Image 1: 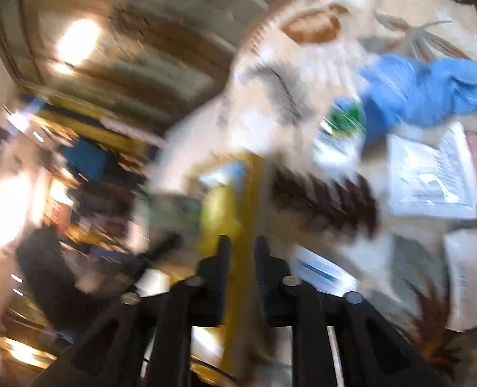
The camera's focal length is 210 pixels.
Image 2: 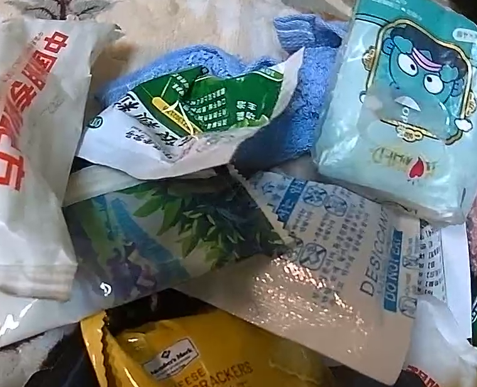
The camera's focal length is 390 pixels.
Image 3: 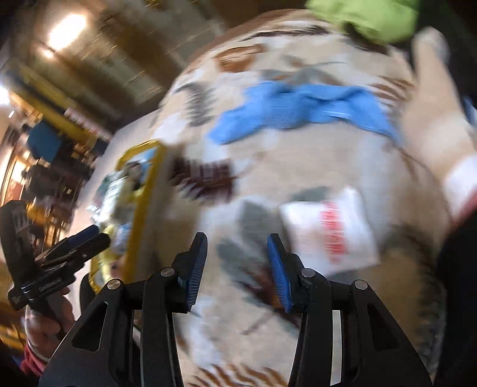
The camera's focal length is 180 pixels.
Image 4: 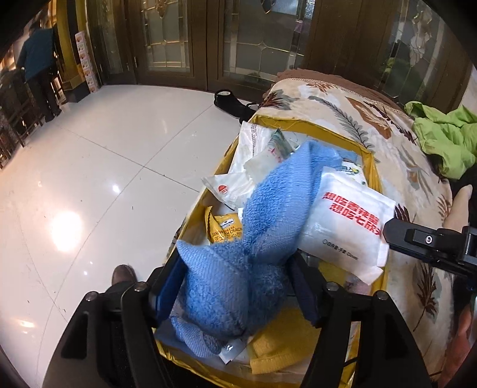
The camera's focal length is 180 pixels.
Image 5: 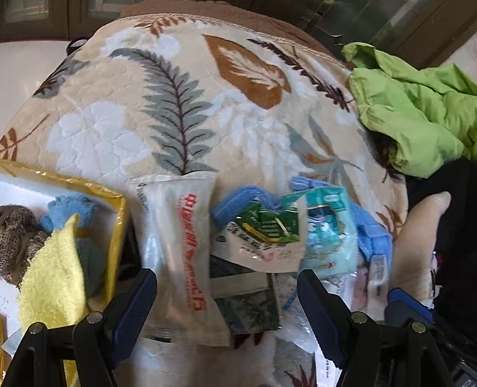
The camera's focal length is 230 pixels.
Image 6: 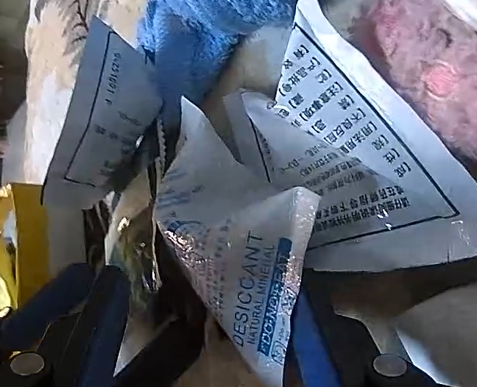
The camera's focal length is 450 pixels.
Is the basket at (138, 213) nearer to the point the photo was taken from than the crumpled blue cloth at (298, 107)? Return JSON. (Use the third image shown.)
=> {"value": false}
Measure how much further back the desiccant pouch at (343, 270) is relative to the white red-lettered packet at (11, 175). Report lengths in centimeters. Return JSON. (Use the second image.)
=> {"value_cm": 2.1}
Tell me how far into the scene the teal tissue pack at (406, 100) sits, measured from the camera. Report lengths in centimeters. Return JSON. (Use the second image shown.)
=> {"value_cm": 11.1}
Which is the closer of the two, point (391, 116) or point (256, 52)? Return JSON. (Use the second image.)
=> {"value": "point (391, 116)"}
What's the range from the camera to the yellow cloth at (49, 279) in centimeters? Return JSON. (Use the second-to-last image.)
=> {"value_cm": 7.9}
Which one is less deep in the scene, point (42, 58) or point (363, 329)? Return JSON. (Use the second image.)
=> {"value": "point (363, 329)"}
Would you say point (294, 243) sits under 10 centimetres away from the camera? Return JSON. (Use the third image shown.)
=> {"value": false}
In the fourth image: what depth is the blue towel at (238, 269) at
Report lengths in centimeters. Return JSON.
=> {"value_cm": 8.7}
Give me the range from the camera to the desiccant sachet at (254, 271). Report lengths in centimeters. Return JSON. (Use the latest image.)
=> {"value_cm": 11.6}
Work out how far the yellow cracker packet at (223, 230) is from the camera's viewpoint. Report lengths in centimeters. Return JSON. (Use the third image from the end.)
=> {"value_cm": 15.2}
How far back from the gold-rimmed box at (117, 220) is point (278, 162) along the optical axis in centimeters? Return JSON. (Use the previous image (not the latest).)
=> {"value_cm": 11.8}
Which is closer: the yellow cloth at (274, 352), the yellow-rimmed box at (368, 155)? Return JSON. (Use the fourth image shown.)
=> {"value": "yellow cloth"}
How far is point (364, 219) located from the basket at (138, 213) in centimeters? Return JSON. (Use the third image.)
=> {"value_cm": 26.8}
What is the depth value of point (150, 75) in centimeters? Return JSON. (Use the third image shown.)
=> {"value_cm": 113.4}
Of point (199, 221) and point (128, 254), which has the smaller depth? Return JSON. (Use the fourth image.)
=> {"value": "point (199, 221)"}
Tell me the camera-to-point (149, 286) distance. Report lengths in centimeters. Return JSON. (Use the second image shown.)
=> {"value_cm": 8.7}
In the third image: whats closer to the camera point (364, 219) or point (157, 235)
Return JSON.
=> {"value": "point (364, 219)"}
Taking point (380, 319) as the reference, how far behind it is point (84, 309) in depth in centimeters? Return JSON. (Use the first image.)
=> {"value_cm": 5.8}
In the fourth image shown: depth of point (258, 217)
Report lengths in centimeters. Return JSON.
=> {"value_cm": 11.2}
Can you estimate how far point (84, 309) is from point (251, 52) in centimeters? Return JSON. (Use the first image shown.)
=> {"value_cm": 50.5}
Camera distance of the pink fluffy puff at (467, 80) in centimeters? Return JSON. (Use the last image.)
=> {"value_cm": 7.4}
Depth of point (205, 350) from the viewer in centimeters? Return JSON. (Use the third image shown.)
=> {"value_cm": 16.0}
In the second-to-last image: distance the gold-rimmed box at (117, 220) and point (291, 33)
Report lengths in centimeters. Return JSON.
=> {"value_cm": 47.1}
